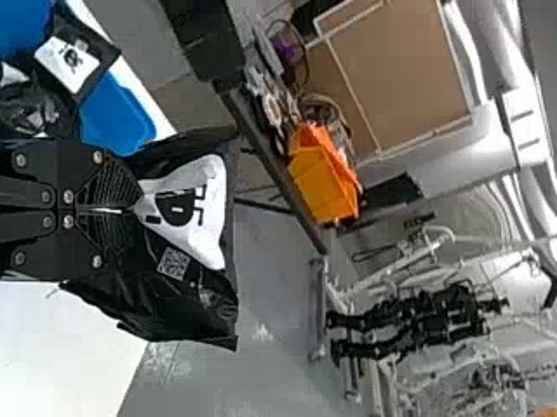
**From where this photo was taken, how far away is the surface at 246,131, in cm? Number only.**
120.7

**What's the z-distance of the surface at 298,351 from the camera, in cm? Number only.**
262.4

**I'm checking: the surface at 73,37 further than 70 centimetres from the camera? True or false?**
False.

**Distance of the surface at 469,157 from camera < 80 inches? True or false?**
False.

